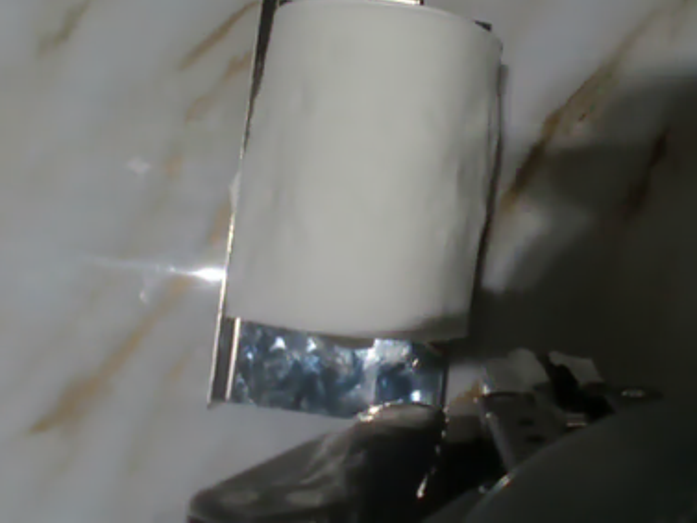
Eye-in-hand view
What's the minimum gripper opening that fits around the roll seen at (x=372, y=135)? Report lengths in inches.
3.3 inches
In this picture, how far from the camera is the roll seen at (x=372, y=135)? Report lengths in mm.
263 millimeters
